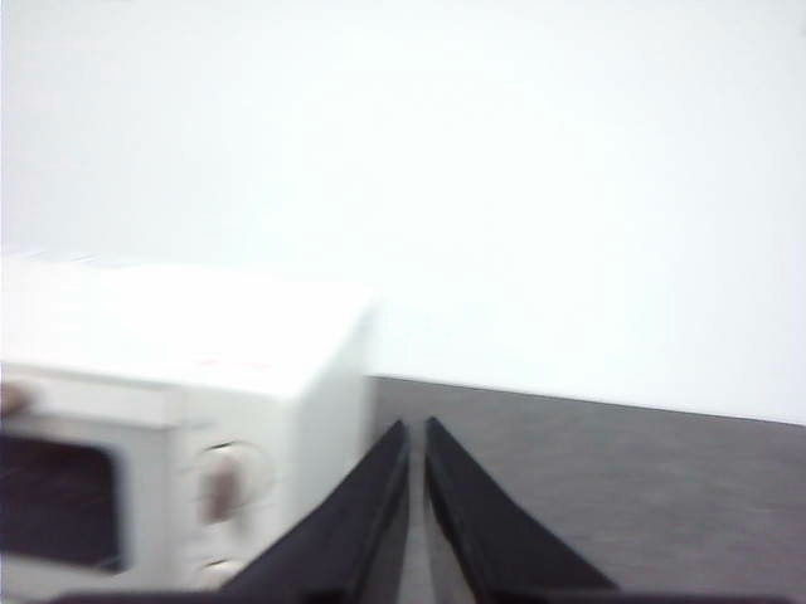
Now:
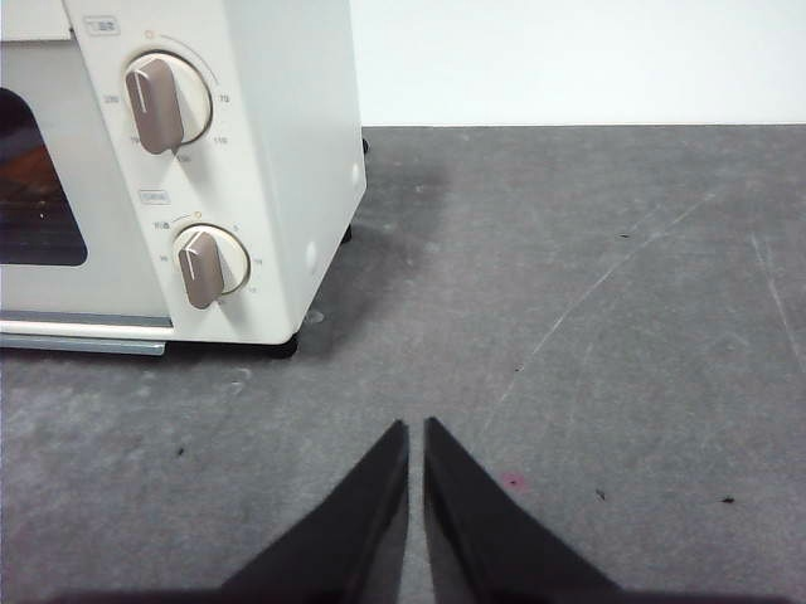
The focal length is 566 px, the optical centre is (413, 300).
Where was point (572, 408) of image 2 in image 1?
out of view
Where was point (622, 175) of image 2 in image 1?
[580, 462]
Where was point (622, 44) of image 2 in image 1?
[581, 339]
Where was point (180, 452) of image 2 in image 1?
out of view
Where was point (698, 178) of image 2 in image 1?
[644, 474]
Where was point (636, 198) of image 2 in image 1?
[591, 492]
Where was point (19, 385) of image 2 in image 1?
out of view
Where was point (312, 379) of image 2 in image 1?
out of view
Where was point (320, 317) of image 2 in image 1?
out of view
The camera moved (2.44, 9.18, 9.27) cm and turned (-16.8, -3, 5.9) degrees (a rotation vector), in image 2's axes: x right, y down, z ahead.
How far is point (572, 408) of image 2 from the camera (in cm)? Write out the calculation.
In image 1: out of view, so can't triangulate
Estimated depth ≈ 29.4 cm
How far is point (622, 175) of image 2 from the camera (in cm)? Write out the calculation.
In image 1: (580, 462)
Lens distortion: small
Corrected for the turn = (580, 462) rotated by (16.8, 3, -5.9) degrees = (614, 274)
Parallax in y = 274 − 175 = 99 px
Pixels from centre = 274 − 300 = -26 px
Depth = (focal length × move down − pixels from centre × move ahead) ÷ parallax = (566 × 9.18 − (-26) × 9.27) ÷ 99 = (5195.88 − (-241.02)) ÷ 99 = 5436.9 ÷ 99 = 54.9 cm
